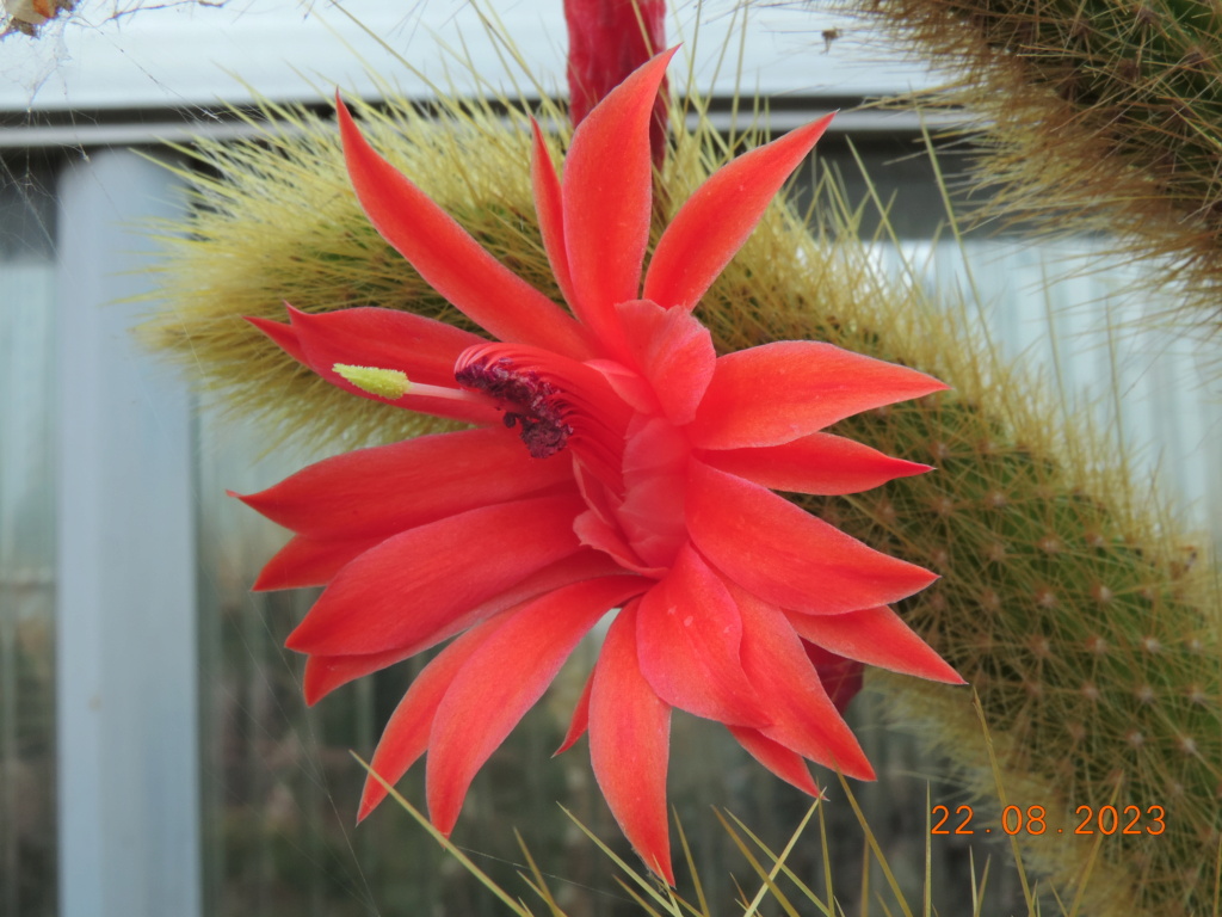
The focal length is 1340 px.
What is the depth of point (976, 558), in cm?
13.3
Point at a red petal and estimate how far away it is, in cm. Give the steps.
Location: (408, 485)
Endpoints: (242, 502), (569, 462)
Size in pixels = √((569 − 242)² + (502 − 462)²) = 329 px
Physical size ≈ 2.7 cm
Distance = focal length × physical size ÷ size in pixels = 1340 × 2.7 ÷ 329 = 11.0 cm
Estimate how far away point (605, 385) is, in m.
0.111
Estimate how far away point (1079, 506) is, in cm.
13.5
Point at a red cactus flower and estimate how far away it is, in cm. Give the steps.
Location: (591, 486)
Endpoints: (536, 131), (670, 877)
Size in pixels = √((670 − 536)² + (877 − 131)²) = 758 px
Physical size ≈ 6.0 cm
Distance = focal length × physical size ÷ size in pixels = 1340 × 6.0 ÷ 758 = 10.6 cm
